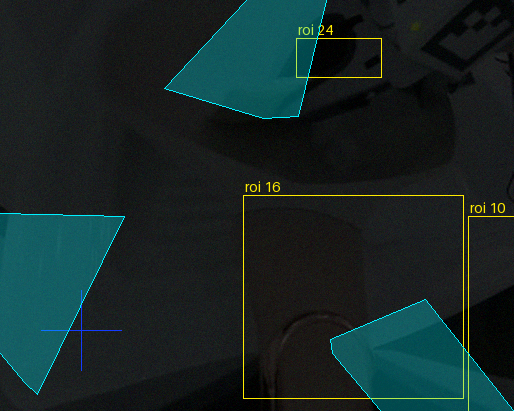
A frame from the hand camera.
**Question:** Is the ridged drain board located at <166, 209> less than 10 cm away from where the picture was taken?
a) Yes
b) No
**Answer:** b

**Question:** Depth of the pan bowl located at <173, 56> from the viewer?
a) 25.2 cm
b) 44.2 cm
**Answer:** a

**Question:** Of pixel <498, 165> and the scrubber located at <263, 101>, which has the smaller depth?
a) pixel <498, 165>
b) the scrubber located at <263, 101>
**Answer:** b

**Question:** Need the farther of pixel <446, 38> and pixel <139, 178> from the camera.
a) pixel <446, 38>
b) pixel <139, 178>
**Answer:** b

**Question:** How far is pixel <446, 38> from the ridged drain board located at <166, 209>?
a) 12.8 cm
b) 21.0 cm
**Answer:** b

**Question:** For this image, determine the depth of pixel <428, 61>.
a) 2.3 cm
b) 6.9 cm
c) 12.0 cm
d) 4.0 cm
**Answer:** c

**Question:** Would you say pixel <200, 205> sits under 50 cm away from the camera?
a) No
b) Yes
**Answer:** b

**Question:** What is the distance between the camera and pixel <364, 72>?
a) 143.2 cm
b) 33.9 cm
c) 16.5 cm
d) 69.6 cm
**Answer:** c

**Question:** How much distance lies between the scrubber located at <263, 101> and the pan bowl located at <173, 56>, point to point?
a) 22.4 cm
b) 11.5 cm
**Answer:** b

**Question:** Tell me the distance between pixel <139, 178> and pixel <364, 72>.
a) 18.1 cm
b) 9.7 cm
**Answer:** a

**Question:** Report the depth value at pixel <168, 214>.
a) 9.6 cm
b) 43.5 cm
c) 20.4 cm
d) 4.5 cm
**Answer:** c

